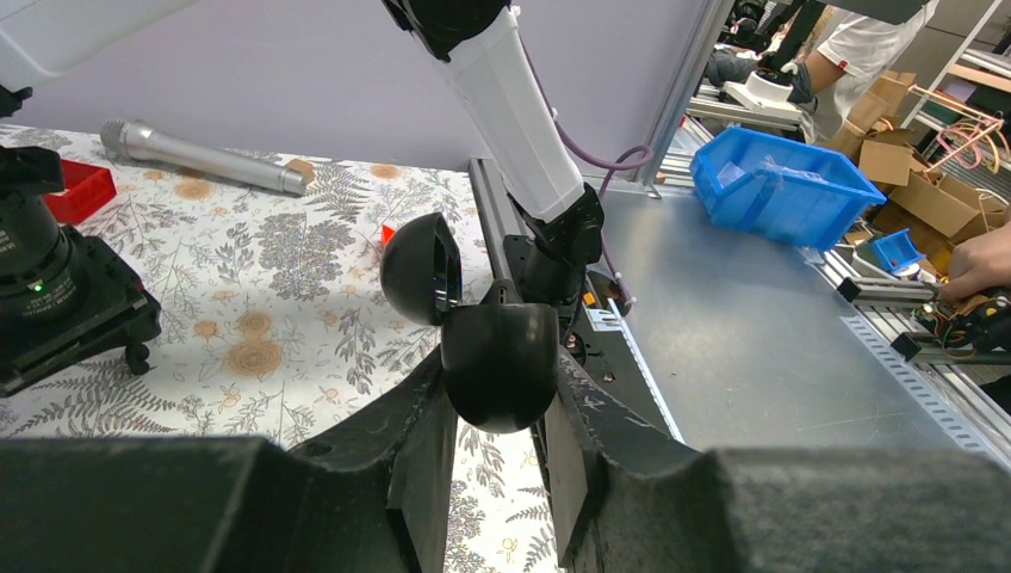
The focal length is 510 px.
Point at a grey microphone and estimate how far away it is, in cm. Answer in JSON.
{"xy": [131, 137], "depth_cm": 59.0}
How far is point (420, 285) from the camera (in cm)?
10.2
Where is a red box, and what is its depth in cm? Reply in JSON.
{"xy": [75, 203], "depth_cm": 50.8}
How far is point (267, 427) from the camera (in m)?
0.394
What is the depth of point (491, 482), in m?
0.400
